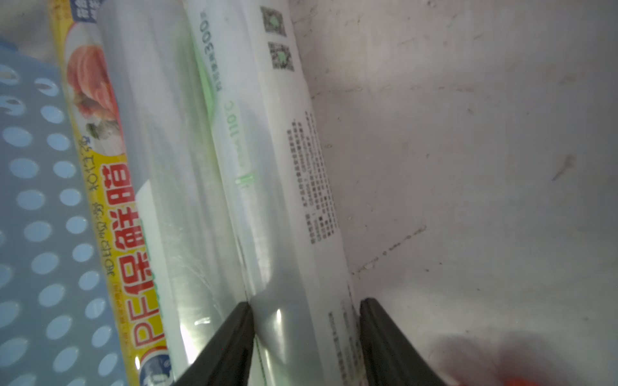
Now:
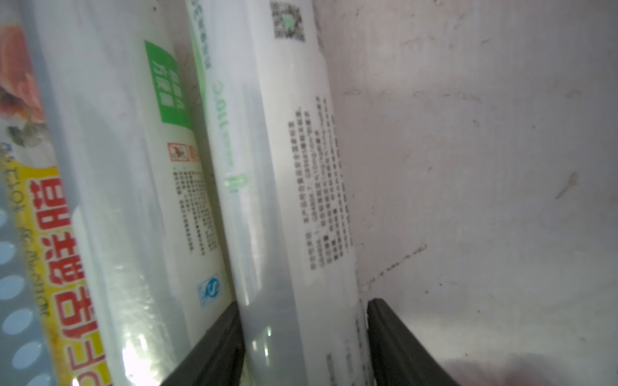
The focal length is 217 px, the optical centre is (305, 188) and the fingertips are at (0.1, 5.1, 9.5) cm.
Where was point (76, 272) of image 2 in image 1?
[135, 240]
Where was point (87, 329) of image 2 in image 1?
[143, 287]
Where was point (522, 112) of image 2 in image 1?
[516, 100]
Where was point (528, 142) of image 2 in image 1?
[522, 127]
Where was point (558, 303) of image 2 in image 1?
[556, 282]
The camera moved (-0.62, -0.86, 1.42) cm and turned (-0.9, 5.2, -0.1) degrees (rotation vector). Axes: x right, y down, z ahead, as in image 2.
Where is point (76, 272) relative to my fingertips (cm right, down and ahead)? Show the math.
Match in image 1: (135, 240)
Lens distortion: small
With the camera's turn undone = (135, 240) rotated by (0.9, -5.2, 0.1) degrees = (101, 240)
Disparity in y = 240 - 272 = -32 px
Pixels from centre = 240 - 188 = 52 px
Depth = (focal length * move down - pixels from centre * move ahead) / disparity = (217 * (-0.86) - 52 * 1.42) / (-32) = (-186.62 - 73.84) / (-32) = -260.46 / (-32) = 8.1 cm
Right of the camera ~ -8.6 cm
Down from the camera ~ 3.0 cm
Offset = (right, down, depth) - fingertips = (-8.6, 3.0, 8.1) - (0.1, 5.1, 9.5) = (-8.7, -2.1, -1.4) cm
Would closing now pinch that exact spot? no
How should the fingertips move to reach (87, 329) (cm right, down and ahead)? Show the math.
Match in image 1: (143, 287)
Lens distortion: small
With the camera's turn undone = (143, 287) rotated by (0.9, -5.2, 0.1) degrees = (111, 290)
Disparity in y = 290 - 329 = -39 px
Pixels from centre = 290 - 188 = 102 px
Depth = (focal length * move down - pixels from centre * move ahead) / disparity = (217 * (-0.86) - 102 * 1.42) / (-39) = (-186.62 - 144.84) / (-39) = -331.46 / (-39) = 8.5 cm
Right of the camera ~ -8.6 cm
Down from the camera ~ 5.2 cm
Offset = (right, down, depth) - fingertips = (-8.6, 5.2, 8.5) - (0.1, 5.1, 9.5) = (-8.7, 0.1, -1.0) cm
Would closing now pinch that exact spot? no
